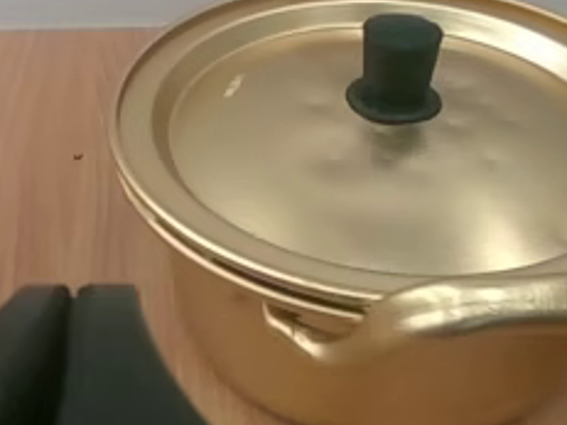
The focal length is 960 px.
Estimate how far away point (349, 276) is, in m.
0.225
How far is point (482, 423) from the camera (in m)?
0.265
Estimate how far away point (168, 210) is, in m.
0.249
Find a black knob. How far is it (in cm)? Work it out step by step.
Pixel: (396, 65)
Edge pixels: (393, 124), (397, 14)
Span in pixels = √((397 - 393)² + (124 - 14)²) = 110 px
True span ≈ 3.2 cm
Depth = focal length · true span / span in pixels = 960 · 3.2 / 110 = 27.9 cm
